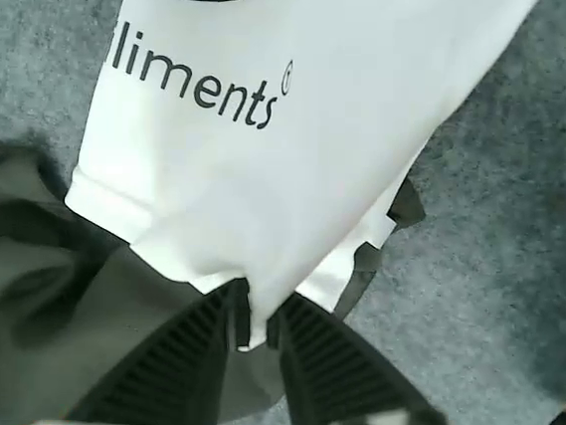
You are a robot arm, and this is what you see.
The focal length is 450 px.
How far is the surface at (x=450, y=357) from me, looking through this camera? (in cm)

Approximately 22.1 centimeters

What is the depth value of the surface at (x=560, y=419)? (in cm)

Approximately 22.1 centimeters

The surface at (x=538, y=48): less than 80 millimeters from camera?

No

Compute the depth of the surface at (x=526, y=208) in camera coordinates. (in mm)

Approximately 195 millimeters

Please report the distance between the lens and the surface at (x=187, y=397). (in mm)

Approximately 88 millimeters

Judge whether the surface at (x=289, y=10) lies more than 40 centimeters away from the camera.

No

